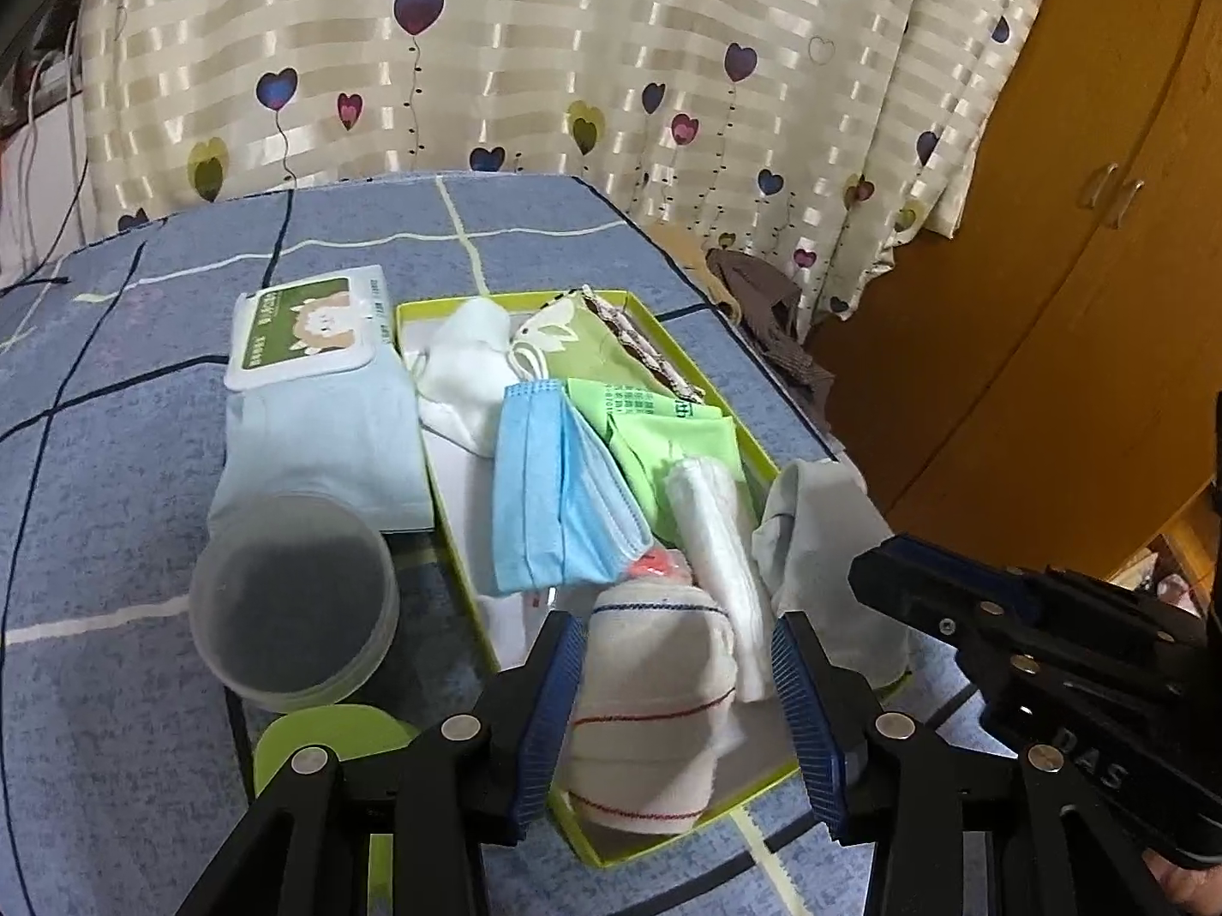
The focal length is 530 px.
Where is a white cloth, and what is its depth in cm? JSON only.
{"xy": [710, 510], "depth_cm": 20.5}
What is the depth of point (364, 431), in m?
0.168
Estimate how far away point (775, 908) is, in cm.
14.9
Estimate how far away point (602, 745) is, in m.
0.141
